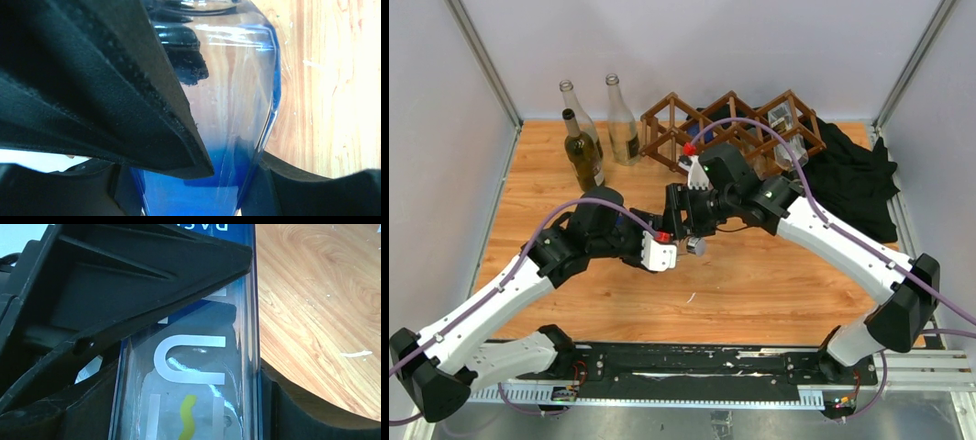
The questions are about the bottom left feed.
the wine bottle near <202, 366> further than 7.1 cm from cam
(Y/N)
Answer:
Y
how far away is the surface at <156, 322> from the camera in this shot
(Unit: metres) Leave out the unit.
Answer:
0.127
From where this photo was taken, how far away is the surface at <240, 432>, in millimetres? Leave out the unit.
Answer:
110
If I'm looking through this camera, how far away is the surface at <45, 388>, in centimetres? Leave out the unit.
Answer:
9.8
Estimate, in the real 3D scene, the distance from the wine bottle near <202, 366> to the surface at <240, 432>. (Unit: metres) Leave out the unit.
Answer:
0.030
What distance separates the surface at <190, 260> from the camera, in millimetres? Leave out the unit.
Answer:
122
